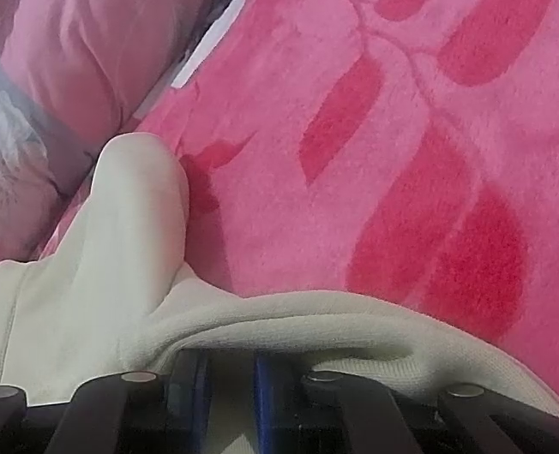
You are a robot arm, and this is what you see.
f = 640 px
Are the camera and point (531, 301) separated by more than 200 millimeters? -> no
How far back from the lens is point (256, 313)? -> 11.4 centimeters
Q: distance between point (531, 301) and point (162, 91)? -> 48.0 centimeters
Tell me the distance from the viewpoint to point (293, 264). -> 19.6 centimeters
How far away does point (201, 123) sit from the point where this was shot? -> 38.1 centimeters
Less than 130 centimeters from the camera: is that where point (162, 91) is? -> yes
